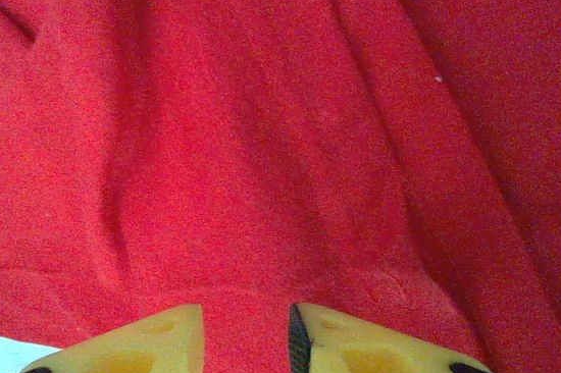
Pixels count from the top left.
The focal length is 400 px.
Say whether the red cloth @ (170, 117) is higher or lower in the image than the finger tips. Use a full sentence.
The red cloth @ (170, 117) is higher in the image.

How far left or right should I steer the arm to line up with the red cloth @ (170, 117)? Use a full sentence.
The left/right displacement of the red cloth relative to the tool tip is 2.6 centimetres to the left.

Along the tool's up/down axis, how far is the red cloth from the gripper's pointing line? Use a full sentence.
The up/down move of the end effector in its own frame that lines it up with the red cloth is 2.8 centimetres up.

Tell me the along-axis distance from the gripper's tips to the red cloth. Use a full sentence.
Along where the gripper points, the separation between its tips and the red cloth is 6.7 centimetres.

